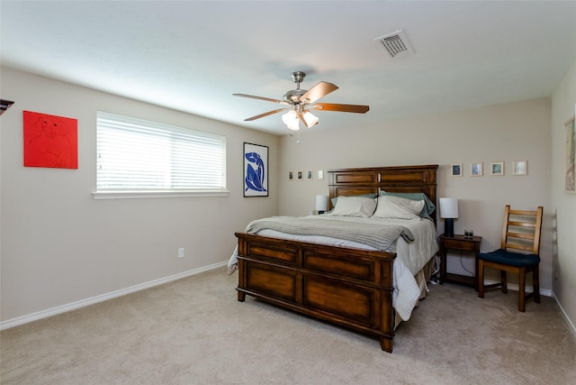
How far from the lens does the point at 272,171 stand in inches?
215

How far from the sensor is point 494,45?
2.11 m

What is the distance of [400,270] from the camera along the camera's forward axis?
2215mm

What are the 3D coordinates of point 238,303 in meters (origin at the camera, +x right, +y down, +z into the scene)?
(-0.53, 1.19, 3.04)

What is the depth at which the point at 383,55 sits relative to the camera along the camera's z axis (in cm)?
227

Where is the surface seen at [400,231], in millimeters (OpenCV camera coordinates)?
(989, 339, 2480)

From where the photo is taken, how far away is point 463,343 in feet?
7.30

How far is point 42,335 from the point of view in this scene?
93.6 inches

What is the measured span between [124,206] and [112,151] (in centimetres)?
65

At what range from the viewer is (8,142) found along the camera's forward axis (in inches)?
99.0

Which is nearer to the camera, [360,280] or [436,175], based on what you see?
[360,280]

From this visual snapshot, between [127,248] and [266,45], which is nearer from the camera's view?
[266,45]

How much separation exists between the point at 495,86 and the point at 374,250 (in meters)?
2.24

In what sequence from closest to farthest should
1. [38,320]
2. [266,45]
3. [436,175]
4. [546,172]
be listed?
[266,45] → [38,320] → [546,172] → [436,175]

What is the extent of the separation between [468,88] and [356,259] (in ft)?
7.35

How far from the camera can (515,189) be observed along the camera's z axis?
11.3 feet

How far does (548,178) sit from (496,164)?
20.4 inches

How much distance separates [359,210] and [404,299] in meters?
1.89

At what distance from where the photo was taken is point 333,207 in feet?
15.5

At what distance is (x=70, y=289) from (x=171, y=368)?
171 cm

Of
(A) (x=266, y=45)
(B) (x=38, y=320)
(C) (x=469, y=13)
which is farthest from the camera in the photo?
(B) (x=38, y=320)

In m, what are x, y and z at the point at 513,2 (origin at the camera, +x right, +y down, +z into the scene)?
(1.29, -1.09, 1.62)
